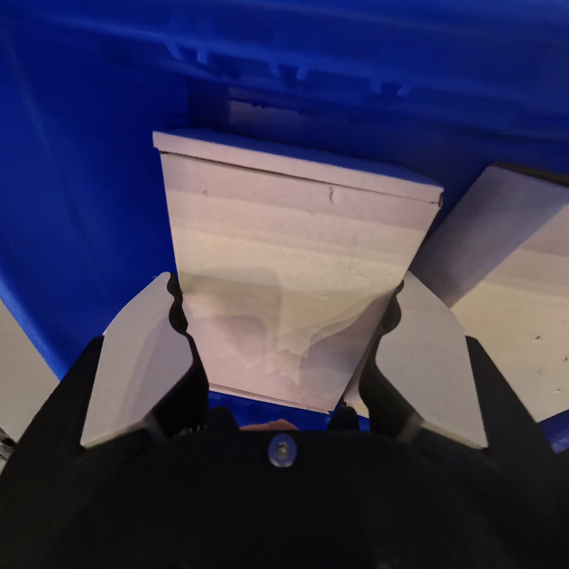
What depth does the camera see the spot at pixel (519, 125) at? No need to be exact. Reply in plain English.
Looking through the camera, the spot at pixel (519, 125) is about 8 cm away.
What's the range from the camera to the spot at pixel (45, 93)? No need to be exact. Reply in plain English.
The range from the camera to the spot at pixel (45, 93) is 6 cm.
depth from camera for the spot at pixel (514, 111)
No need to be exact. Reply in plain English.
In this image, the depth of the spot at pixel (514, 111) is roughly 7 cm.
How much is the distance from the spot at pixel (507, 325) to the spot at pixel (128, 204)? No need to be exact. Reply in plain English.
The spot at pixel (507, 325) and the spot at pixel (128, 204) are 18 cm apart.
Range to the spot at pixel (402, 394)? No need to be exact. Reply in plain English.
The distance from the camera to the spot at pixel (402, 394) is 6 cm.
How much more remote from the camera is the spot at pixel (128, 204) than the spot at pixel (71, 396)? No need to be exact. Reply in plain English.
The spot at pixel (128, 204) is farther from the camera than the spot at pixel (71, 396) by 4 cm.
